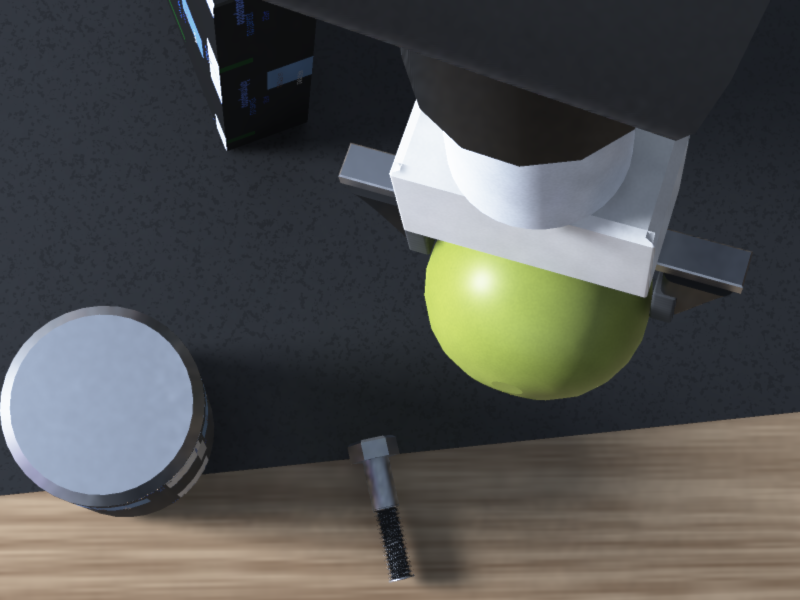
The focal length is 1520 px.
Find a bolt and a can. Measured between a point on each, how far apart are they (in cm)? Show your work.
Bolt: at (384, 498), depth ≈ 65.0 cm
Can: at (108, 412), depth ≈ 55.2 cm
Difference in the image plane ≈ 10.9 cm
Depth difference = 65.0 - 55.2 = 9.8 cm
Total distance = sqrt(difference in the image plane^2 + depth difference^2) = sqrt(10.9^2 + 9.8^2) = 14.7 cm
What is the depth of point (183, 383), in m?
0.556
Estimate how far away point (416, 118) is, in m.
0.402
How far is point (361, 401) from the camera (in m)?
0.671
